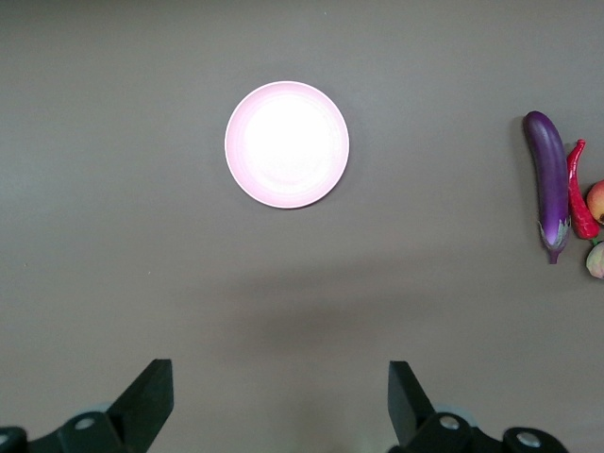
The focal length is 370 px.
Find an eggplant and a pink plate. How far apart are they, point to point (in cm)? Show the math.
Eggplant: pixel (544, 141), depth ≈ 55.3 cm
Pink plate: pixel (286, 139), depth ≈ 59.2 cm
Gap in the image plane ≈ 39.5 cm
Depth gap = 59.2 - 55.3 = 3.9 cm
Distance = √(gap in the image plane² + depth gap²) = √(39.5² + 3.9²) = 39.7 cm
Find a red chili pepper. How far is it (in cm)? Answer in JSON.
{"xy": [586, 226], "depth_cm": 57.4}
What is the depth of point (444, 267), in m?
0.622
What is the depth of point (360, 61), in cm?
58.1
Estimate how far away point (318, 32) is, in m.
0.577
